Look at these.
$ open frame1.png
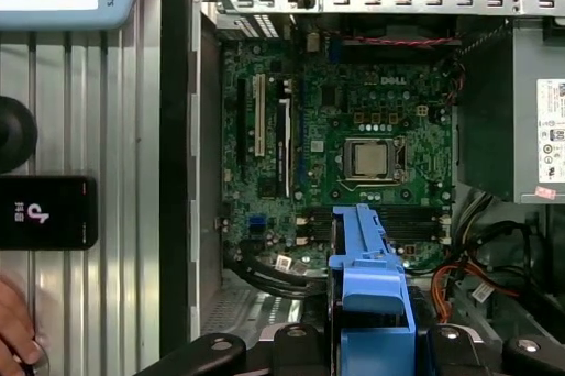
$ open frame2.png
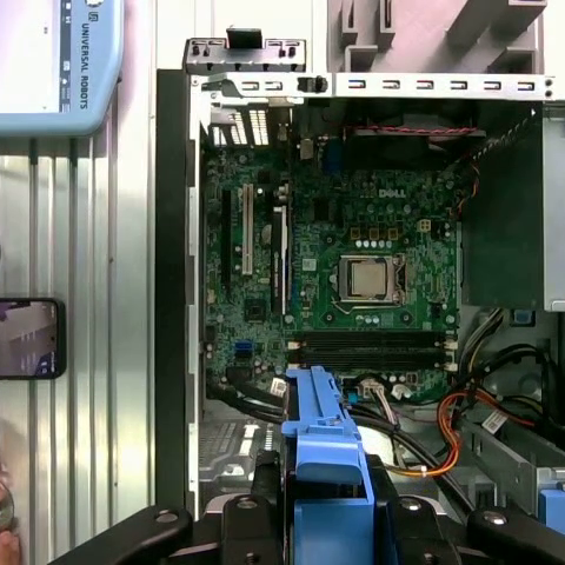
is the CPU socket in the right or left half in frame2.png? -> Right
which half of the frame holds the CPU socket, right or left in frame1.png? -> Right
